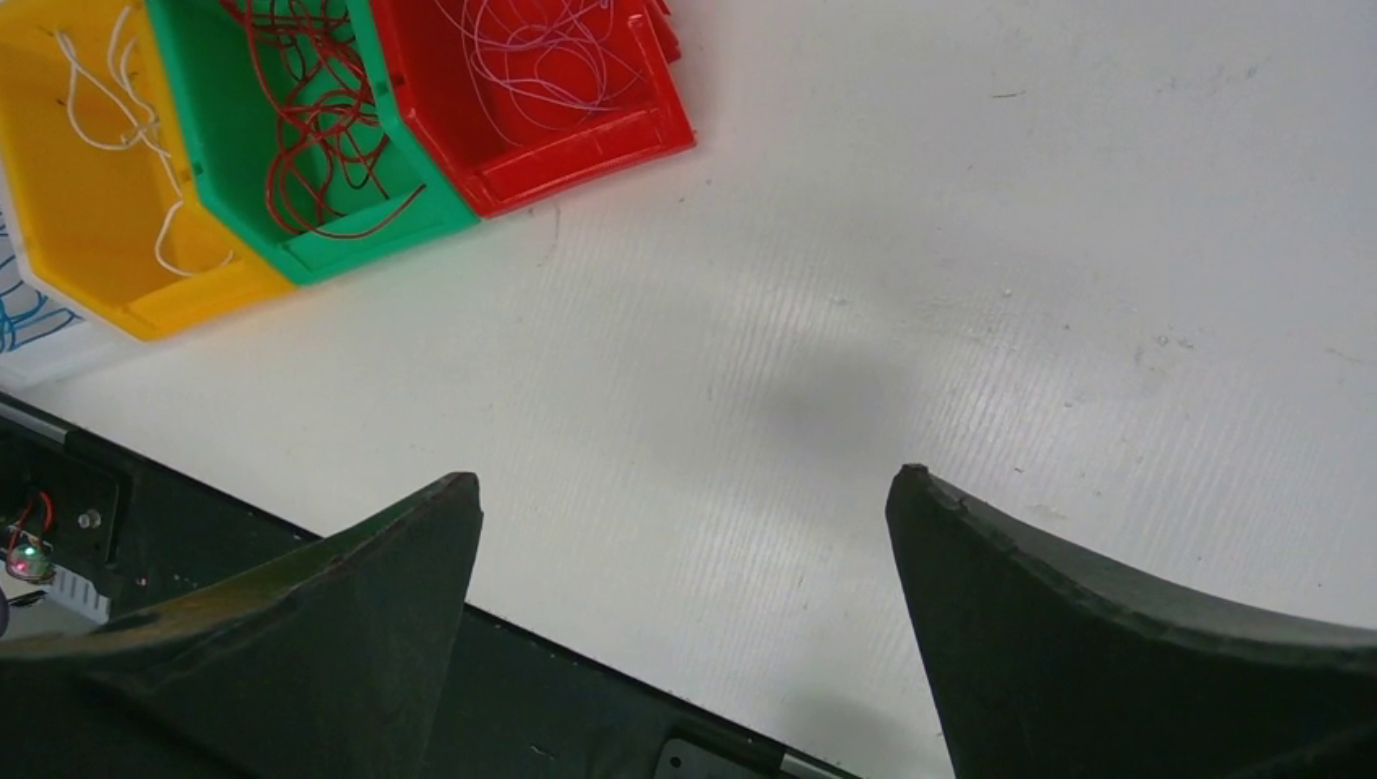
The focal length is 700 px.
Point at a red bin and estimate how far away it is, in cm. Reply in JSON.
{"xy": [533, 85], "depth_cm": 36.9}
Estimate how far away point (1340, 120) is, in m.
0.290
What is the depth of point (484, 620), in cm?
42.0
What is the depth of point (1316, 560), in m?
0.306
